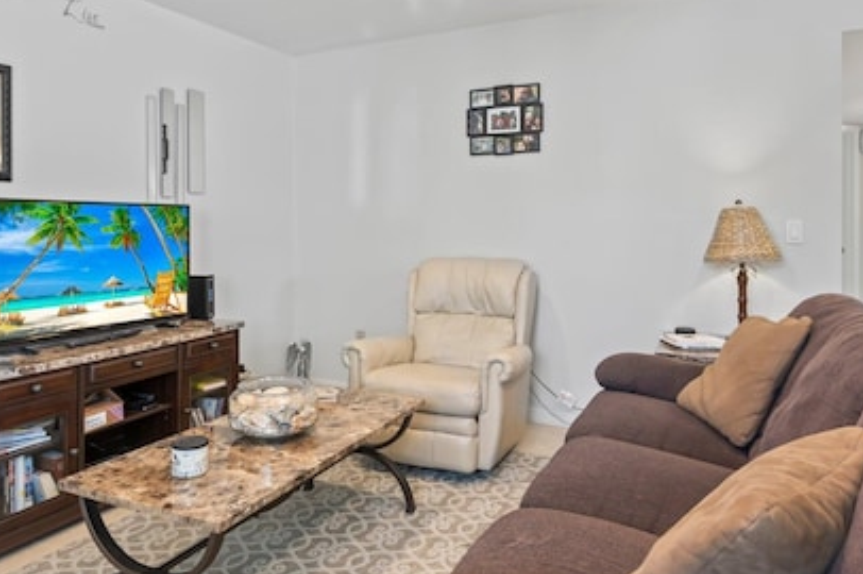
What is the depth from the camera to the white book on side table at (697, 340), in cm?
294.8
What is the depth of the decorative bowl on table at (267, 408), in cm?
214.1
